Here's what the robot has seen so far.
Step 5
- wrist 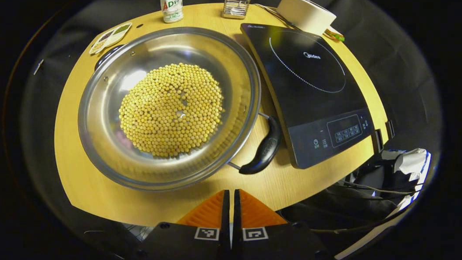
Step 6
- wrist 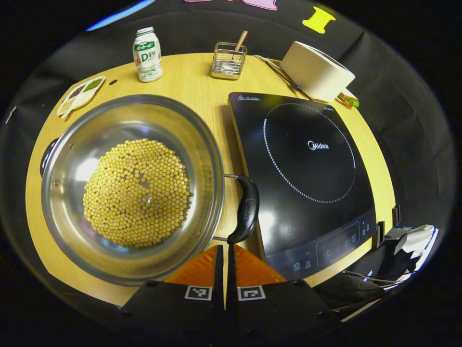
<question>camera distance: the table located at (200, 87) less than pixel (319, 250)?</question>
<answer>No.</answer>
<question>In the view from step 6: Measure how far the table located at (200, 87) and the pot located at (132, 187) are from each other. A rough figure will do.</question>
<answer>~29 cm.</answer>
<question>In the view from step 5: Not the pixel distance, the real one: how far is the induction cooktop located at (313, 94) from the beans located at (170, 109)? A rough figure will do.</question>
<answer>~24 cm.</answer>
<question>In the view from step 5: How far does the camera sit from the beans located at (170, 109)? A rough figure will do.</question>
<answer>~21 cm.</answer>
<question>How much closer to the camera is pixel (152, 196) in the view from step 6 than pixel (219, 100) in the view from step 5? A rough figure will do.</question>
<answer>3 cm.</answer>
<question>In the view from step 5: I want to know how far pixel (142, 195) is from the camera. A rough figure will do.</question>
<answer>~18 cm.</answer>
